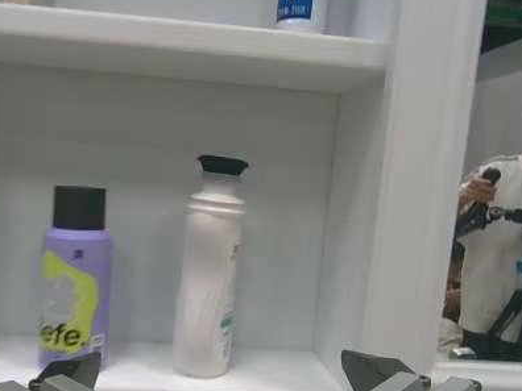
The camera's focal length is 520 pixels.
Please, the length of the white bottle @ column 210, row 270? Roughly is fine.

15 centimetres

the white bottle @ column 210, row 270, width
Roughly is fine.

4 centimetres

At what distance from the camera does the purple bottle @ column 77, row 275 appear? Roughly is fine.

33 centimetres

